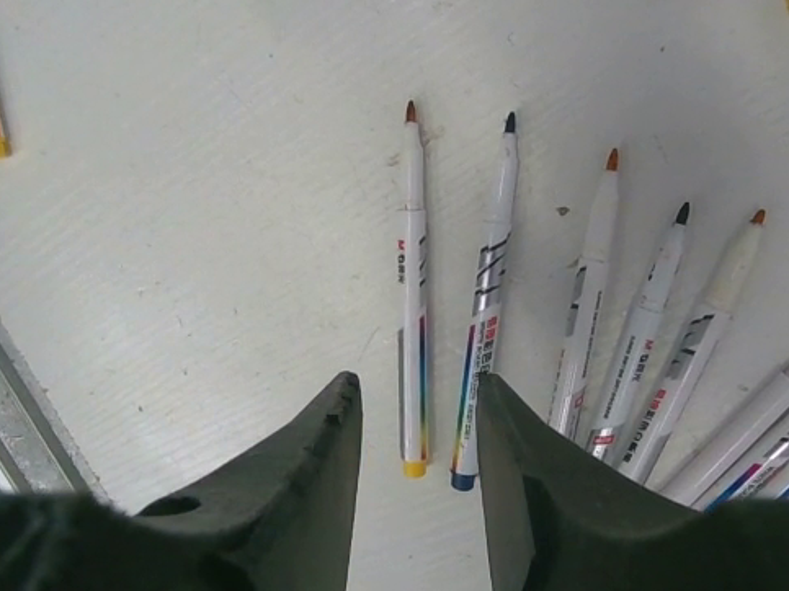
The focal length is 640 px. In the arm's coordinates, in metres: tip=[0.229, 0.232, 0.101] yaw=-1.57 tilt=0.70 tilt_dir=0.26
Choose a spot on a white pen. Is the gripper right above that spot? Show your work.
White pen: pixel (482, 332)
Going straight down, the gripper lands at: (467, 317)
Offset right in the image: about 0.006 m
Offset up in the image: about -0.005 m
Image right, in the arm's axes = (cos(yaw), sin(yaw)) = (cos(-1.57), sin(-1.57)) = (0.001, -1.000)
Image up, in the arm's axes = (-sin(yaw), cos(yaw)) = (1.000, 0.001)
Move = offset right * image right + offset up * image up = 0.006 * (0.001, -1.000) + (-0.005) * (1.000, 0.001) = (-0.005, -0.006) m
Goal = tip + move = (0.229, 0.232) + (-0.005, -0.006) = (0.224, 0.226) m
Length of the move = sqrt((-0.005)^2 + (-0.006)^2) = 0.008 m
Lined up (within 0.02 m)? 0.008 < 0.02, so yes
